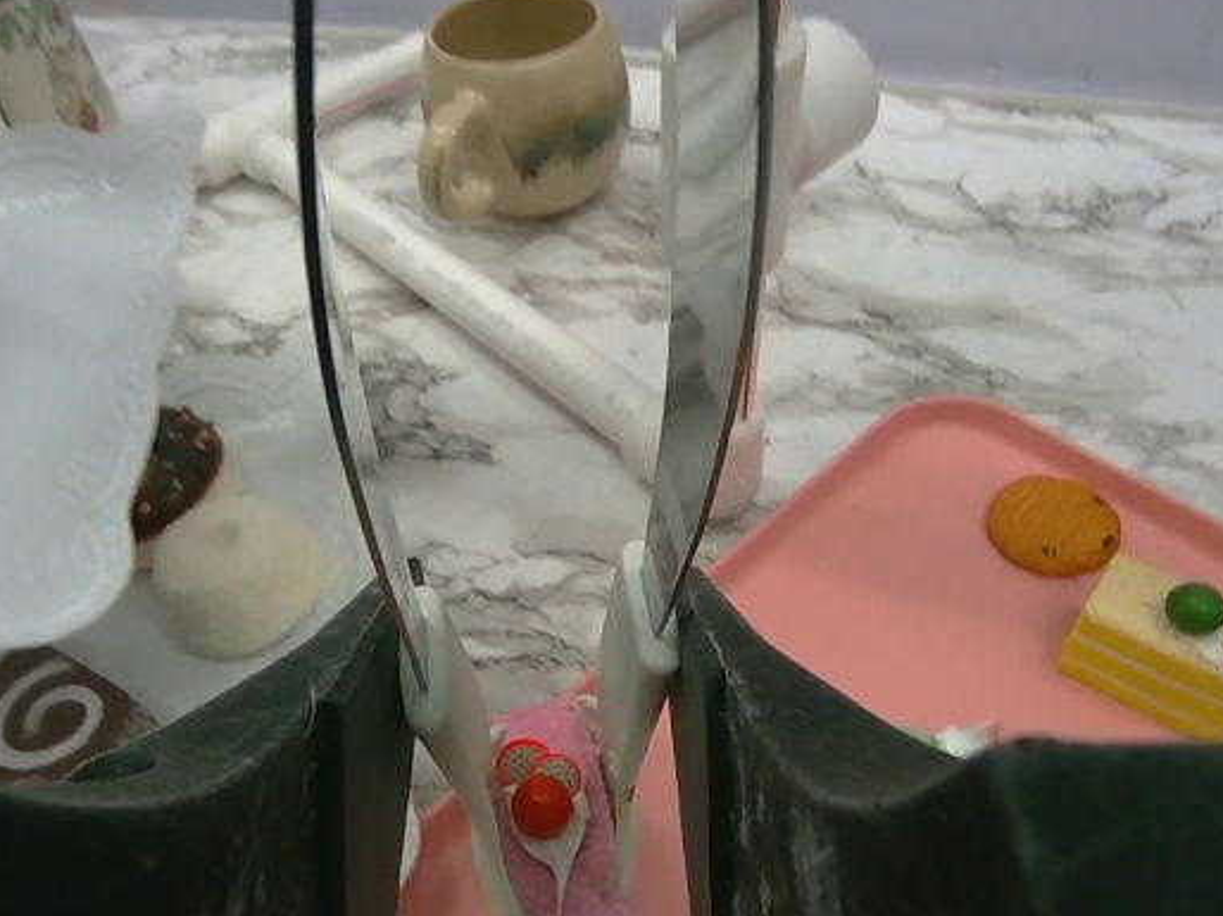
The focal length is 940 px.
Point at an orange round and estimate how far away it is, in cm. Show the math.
Position in the image: (1052, 526)
Edge pixels: (988, 526), (1119, 526)
Apparent size = 1119 − 988 = 131 px
Actual size ≈ 4.2 cm
Depth = focal length × actual size ÷ apparent size = 940 × 4.2 ÷ 131 = 30.1 cm
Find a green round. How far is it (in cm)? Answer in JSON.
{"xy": [1195, 605], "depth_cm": 25.0}
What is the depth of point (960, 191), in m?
0.464
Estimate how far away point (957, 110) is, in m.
0.514
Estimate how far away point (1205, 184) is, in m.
0.449
